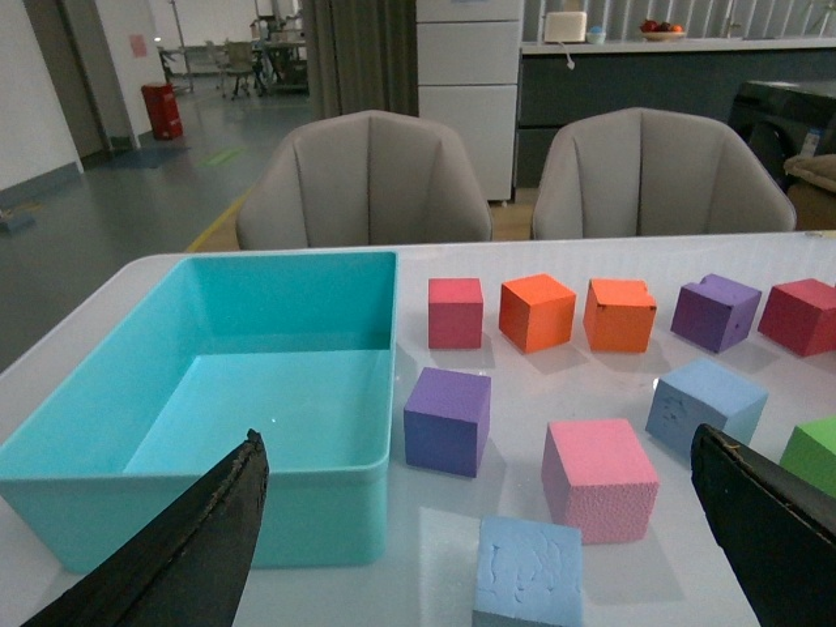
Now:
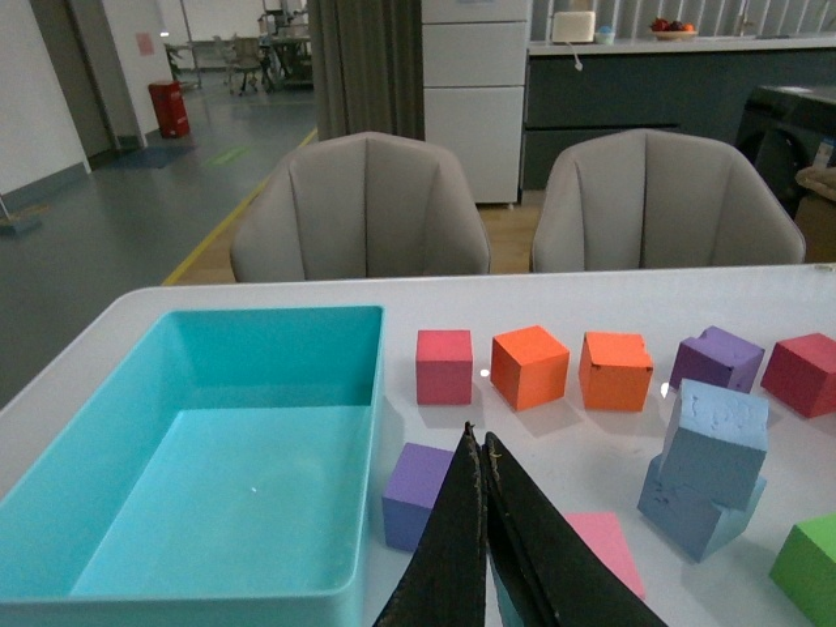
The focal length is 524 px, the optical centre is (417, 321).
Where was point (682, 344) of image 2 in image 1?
[683, 288]
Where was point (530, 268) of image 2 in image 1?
[532, 238]
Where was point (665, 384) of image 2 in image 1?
[667, 330]
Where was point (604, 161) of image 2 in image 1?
[601, 137]
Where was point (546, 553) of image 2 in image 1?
on the gripper
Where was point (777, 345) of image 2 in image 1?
[773, 288]
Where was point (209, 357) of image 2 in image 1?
[225, 305]
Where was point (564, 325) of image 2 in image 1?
[569, 280]
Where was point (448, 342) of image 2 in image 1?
[459, 288]
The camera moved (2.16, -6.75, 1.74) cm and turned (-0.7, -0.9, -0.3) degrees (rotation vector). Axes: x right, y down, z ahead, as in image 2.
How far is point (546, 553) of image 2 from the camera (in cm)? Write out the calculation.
Match in image 1: it moves with the camera, so can't triangulate
Estimated depth: about 6.8 cm
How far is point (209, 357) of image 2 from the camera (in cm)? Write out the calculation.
Match in image 1: (225, 305)
Lens distortion: small
Corrected for the turn = (225, 305) rotated by (0.7, 0.9, 0.3) degrees = (234, 298)
Disparity in y = 298 - 357 = -59 px
Pixels from centre = 298 - 321 = -23 px
Depth = (focal length * move down - pixels from centre * move ahead) / disparity = (524 * (-6.75) - (-23) * 1.74) / (-59) = (-3537 - (-40.02)) / (-59) = -3496.98 / (-59) = 59.3 cm
